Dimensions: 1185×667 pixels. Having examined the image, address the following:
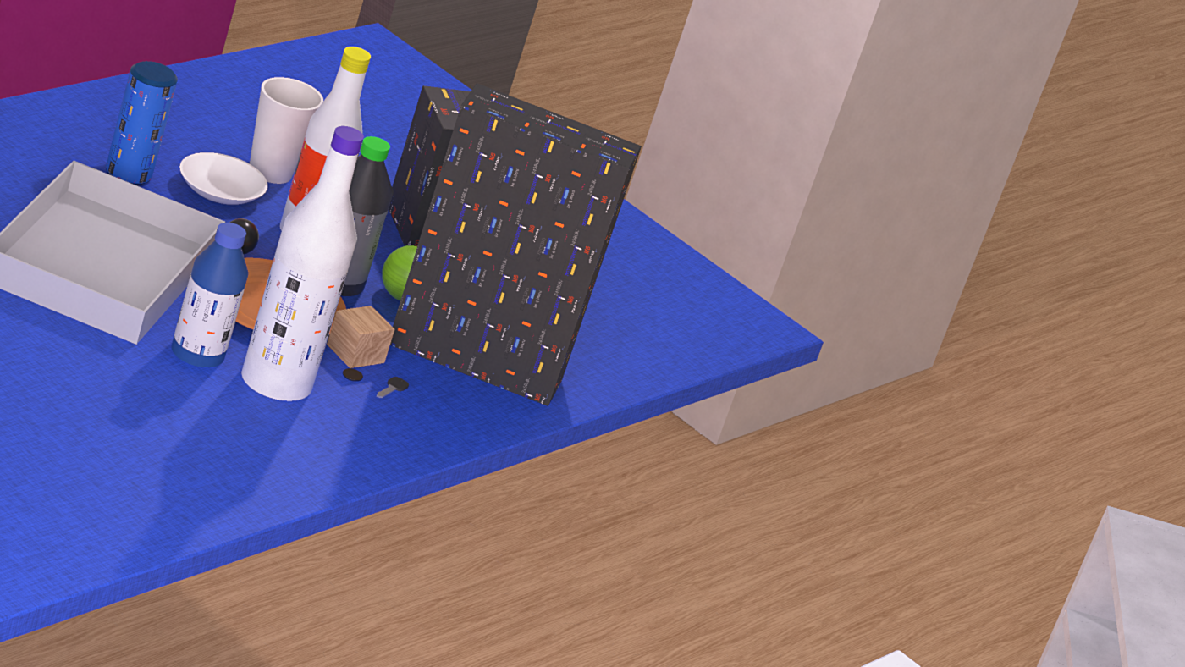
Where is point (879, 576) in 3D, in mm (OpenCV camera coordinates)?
(443, 374, 5503)

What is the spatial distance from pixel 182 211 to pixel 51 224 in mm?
145

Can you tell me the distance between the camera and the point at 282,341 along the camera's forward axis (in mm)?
3664

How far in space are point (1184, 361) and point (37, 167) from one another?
298.4 centimetres

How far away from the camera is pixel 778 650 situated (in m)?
5.247

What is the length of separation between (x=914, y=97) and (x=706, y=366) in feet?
5.299

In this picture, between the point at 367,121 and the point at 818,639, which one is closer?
the point at 367,121

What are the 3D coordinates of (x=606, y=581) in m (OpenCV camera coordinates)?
(0.021, 0.365, 5.270)

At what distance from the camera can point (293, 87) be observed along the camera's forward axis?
13.409 feet

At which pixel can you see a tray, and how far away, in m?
(103,250), 3.843 m

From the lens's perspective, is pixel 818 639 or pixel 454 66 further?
pixel 454 66

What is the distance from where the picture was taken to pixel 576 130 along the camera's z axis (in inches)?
147.06

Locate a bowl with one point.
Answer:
(223, 178)

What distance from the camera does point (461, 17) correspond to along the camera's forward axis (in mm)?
5823

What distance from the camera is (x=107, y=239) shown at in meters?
3.866

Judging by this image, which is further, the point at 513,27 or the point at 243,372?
the point at 513,27

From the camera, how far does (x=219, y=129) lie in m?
4.156

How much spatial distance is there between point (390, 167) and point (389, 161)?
0.047 ft

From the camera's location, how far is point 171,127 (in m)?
4.127
